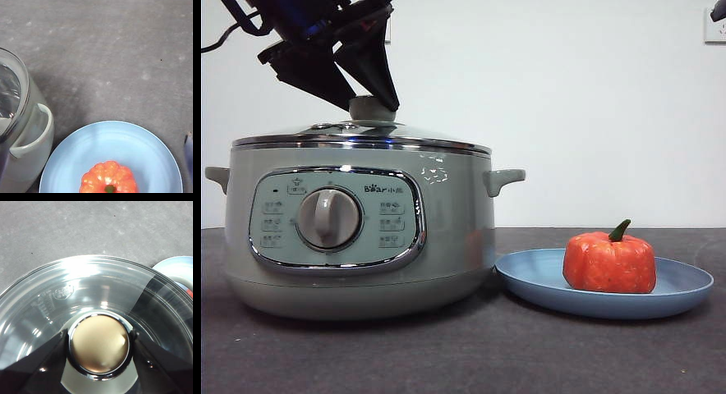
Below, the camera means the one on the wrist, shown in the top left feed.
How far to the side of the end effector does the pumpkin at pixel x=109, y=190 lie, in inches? Right 0.6 in
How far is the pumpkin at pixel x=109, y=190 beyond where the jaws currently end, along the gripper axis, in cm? 12.8 cm
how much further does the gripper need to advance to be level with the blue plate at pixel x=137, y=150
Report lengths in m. 0.221 m
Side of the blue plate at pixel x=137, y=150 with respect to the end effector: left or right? Right
